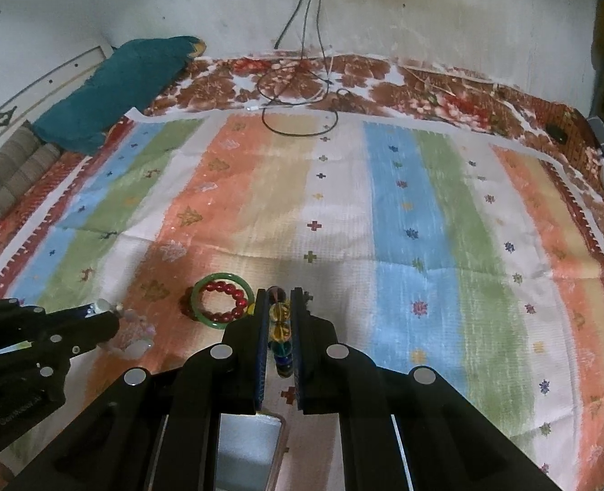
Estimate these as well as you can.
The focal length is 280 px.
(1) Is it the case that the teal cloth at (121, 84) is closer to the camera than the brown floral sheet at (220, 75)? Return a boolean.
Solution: true
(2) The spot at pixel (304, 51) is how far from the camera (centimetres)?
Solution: 78.1
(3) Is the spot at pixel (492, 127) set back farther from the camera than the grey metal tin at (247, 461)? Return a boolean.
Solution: true
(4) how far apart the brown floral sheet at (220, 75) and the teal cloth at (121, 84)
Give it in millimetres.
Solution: 324
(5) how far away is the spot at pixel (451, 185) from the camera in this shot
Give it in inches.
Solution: 17.7
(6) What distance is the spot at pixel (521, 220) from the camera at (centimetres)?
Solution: 39.7
